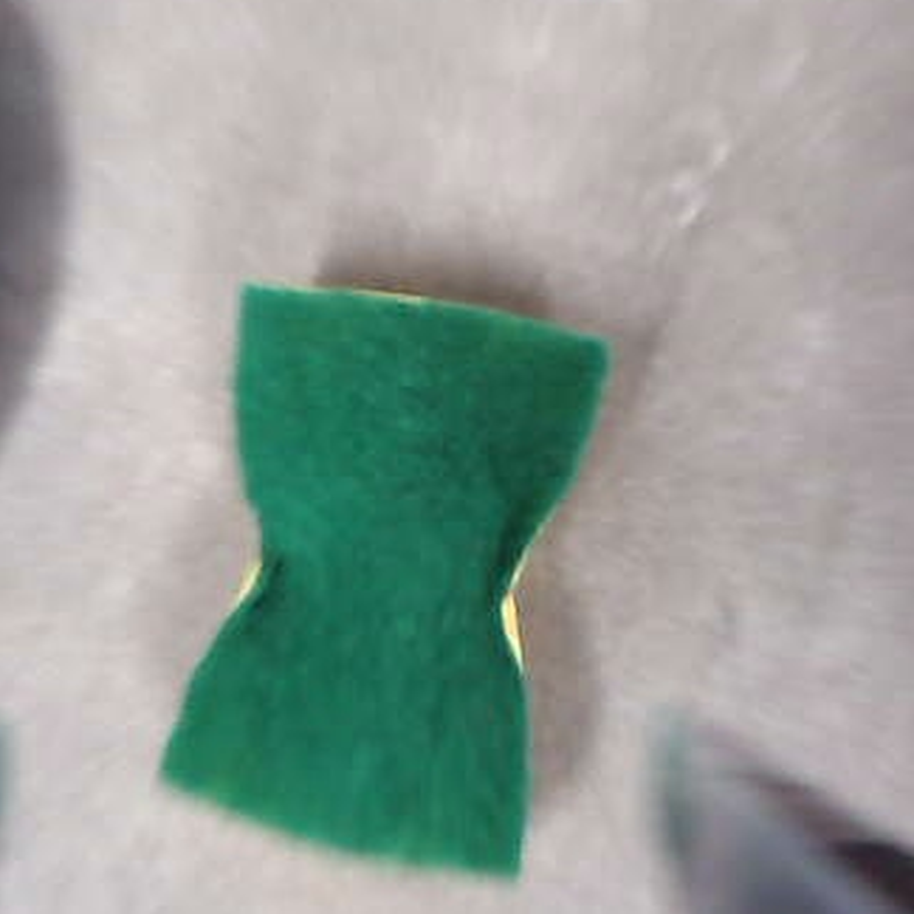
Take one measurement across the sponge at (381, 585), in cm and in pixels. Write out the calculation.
True size ≈ 9.9 cm
Edge pixels: (337, 847), (430, 299)
Apparent size = √((430 − 337)² + (847 − 299)²) = 556 px
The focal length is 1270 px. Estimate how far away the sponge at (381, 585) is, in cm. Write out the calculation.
Distance = focal length × true size / apparent size = 1270 × 9.9 / 556 = 22.6 cm
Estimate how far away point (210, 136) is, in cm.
27.0
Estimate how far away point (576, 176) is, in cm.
25.9
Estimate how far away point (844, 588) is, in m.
0.248
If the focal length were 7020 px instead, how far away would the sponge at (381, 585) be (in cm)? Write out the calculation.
Distance = focal length × true size / apparent size = 7020 × 9.9 / 556 = 125.0 cm
